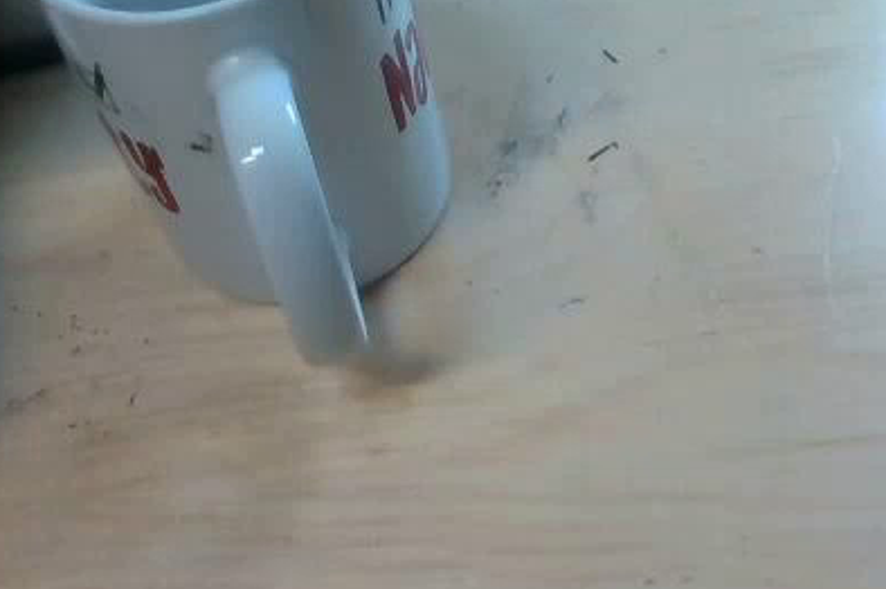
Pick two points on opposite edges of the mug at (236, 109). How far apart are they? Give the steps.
Physical size ≈ 7.7 cm
Edge pixels: (113, 141), (427, 62)
Size in the image = √((427 − 113)² + (141 − 62)²) = 324 px
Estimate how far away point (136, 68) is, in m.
0.29
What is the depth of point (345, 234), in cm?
34.2
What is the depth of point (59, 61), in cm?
42.6
